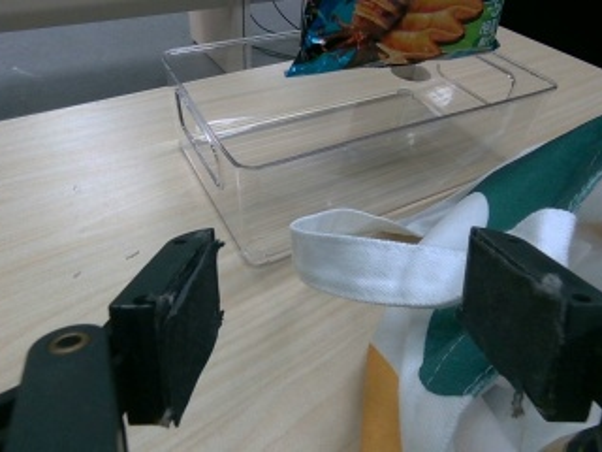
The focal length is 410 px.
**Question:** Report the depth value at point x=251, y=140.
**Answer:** approximately 35.5cm

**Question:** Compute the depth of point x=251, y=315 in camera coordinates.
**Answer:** approximately 23.7cm

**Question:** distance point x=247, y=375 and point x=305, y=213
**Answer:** approximately 10.0cm

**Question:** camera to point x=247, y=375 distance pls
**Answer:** approximately 21.1cm

